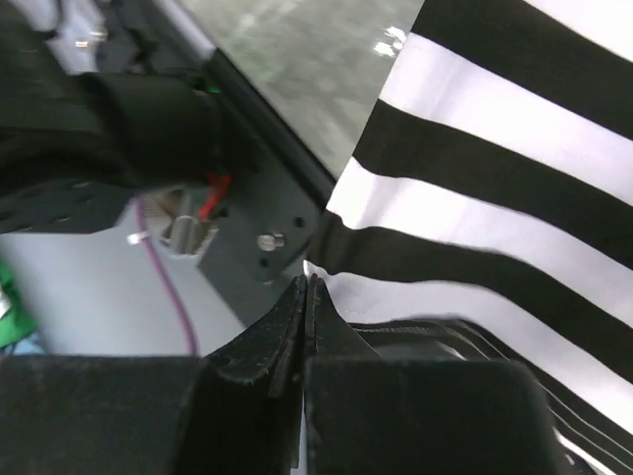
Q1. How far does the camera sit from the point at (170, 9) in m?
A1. 0.235 meters

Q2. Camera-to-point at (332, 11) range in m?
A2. 0.183 meters

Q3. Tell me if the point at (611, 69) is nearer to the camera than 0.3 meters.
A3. Yes

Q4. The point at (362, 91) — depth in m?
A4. 0.187 meters

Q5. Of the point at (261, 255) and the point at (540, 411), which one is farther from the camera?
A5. The point at (261, 255)

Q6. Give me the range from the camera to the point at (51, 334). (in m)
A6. 0.489 meters

